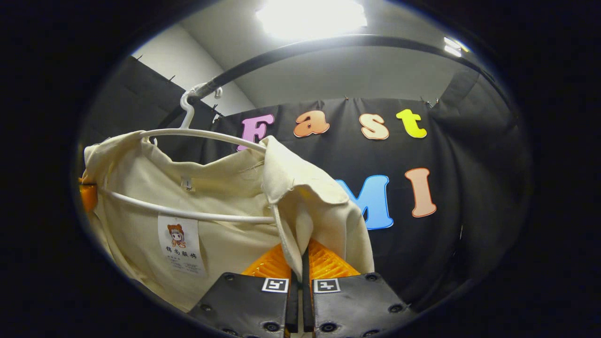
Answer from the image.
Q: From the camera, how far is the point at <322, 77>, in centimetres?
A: Approximately 197.7 centimetres
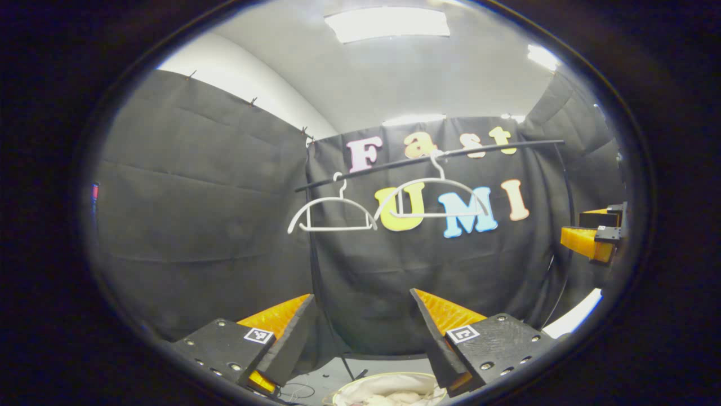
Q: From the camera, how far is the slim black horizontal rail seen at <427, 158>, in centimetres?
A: Approximately 45.8 centimetres
